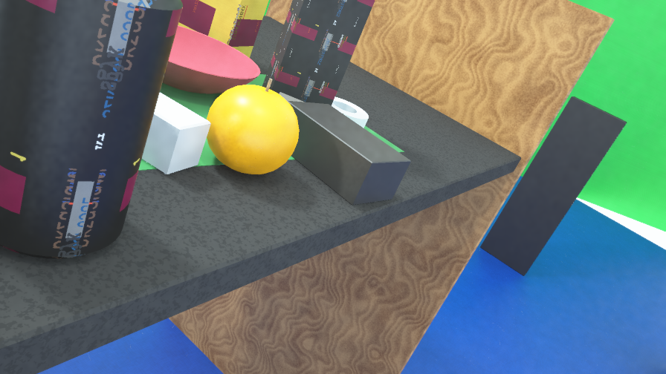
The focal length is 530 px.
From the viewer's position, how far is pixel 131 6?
8.30 inches

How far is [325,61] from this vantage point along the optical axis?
565mm

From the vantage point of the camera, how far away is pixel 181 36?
609 millimetres

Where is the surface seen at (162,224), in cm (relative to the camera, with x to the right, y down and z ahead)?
(-10.4, 2.3, 32.2)

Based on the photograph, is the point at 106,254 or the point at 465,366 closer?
the point at 106,254

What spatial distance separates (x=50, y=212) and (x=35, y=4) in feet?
0.303

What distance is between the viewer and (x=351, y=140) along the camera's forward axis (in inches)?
18.25

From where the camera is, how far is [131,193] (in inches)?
10.93

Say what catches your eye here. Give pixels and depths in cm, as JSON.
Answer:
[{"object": "box", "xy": [346, 154], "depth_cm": 45.2}]

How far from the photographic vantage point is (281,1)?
1.109 metres

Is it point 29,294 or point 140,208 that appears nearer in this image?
point 29,294

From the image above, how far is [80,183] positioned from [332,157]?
0.251 metres

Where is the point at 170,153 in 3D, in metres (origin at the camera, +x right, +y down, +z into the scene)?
(-0.113, -0.024, 0.367)

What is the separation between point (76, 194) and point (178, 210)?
4.05 inches

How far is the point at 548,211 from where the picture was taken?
8.322 ft

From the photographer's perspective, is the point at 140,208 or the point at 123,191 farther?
the point at 140,208

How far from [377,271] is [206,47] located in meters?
0.612

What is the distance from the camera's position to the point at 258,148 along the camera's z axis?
0.390 m
